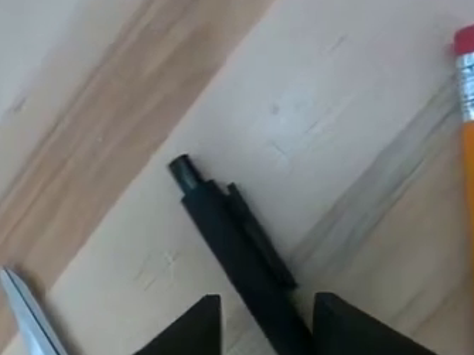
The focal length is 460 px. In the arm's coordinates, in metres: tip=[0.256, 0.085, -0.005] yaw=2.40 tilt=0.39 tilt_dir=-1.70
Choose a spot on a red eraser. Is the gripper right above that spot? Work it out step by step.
Red eraser: at (473, 40)
Spot straight below the gripper: (272, 315)
Offset right in the image: about 0.042 m
Offset up in the image: about 0.060 m
Image right, in the arm's axes = (cos(yaw), sin(yaw)) = (cos(2.40), sin(2.40)) = (-0.737, 0.675)
Image up, in the arm's axes = (-sin(yaw), cos(yaw)) = (-0.675, -0.737)
Move = offset right * image right + offset up * image up = 0.042 * (-0.737, 0.675) + 0.060 * (-0.675, -0.737) = (-0.071, -0.016) m
Target = tip + move = (0.256, 0.085) + (-0.071, -0.016) = (0.185, 0.069) m
Distance to move = sqrt((-0.071)^2 + (-0.016)^2) = 0.073 m
Lined up (within 0.02 m)? 0.073 >= 0.02, so no
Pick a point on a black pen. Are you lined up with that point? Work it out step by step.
Black pen: at (235, 238)
Spot straight below the gripper: (272, 315)
Offset right in the image: about -0.009 m
Offset up in the image: about 0.019 m
Image right, in the arm's axes = (cos(yaw), sin(yaw)) = (cos(2.40), sin(2.40)) = (-0.737, 0.675)
Image up, in the arm's axes = (-sin(yaw), cos(yaw)) = (-0.675, -0.737)
Move = offset right * image right + offset up * image up = -0.009 * (-0.737, 0.675) + 0.019 * (-0.675, -0.737) = (-0.006, -0.020) m
Target = tip + move = (0.256, 0.085) + (-0.006, -0.020) = (0.250, 0.065) m
Distance to move = sqrt((-0.006)^2 + (-0.020)^2) = 0.021 m
Lined up (within 0.02 m)? 0.021 >= 0.02, so no
